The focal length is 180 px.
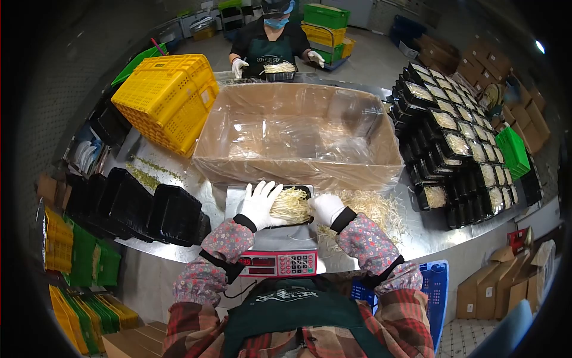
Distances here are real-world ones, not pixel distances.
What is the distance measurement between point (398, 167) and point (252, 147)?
1.986 ft

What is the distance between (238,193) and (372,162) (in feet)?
1.951

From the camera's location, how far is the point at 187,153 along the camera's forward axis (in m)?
0.766

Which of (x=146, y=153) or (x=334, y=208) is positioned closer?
(x=334, y=208)

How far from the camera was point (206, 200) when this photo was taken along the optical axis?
0.690 metres

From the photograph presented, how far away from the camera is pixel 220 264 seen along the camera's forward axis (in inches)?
13.57

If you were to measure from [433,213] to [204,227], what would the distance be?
1.016 meters

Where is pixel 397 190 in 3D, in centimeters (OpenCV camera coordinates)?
(47.7, 6.0, 74.2)

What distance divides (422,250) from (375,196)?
1.146ft

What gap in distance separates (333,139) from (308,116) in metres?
0.179

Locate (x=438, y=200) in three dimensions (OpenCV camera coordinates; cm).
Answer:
(68.0, 11.1, 65.5)

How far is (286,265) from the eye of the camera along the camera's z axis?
1.782 ft

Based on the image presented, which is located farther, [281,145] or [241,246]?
[281,145]

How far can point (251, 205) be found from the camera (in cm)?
48.1

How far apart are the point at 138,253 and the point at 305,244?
158.8 centimetres

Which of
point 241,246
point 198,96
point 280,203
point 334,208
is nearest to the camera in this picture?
point 241,246

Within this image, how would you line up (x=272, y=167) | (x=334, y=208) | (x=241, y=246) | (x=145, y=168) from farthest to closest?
(x=145, y=168)
(x=272, y=167)
(x=334, y=208)
(x=241, y=246)

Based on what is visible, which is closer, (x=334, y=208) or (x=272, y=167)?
(x=334, y=208)

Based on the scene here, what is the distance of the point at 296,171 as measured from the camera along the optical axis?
1.926ft

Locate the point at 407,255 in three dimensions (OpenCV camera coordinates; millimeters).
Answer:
(478, 329, 606)

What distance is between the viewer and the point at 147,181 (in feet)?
2.295

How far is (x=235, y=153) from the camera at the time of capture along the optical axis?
768 millimetres

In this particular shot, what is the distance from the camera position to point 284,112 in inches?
34.94
